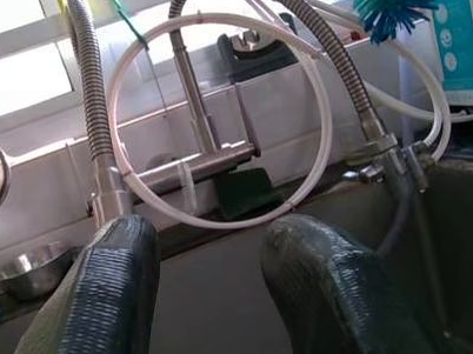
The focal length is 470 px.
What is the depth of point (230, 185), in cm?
52.3
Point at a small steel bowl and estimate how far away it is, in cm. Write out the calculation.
Location: (34, 273)
Endpoints: (3, 290), (73, 255)
Span in the image = √((73 − 3)² + (290 − 255)²) = 78 px
Real span ≈ 7.5 cm
Depth = focal length × real span ÷ span in the image = 470 × 7.5 ÷ 78 = 45.2 cm
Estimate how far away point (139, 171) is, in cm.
51.2
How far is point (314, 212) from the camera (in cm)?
49.6
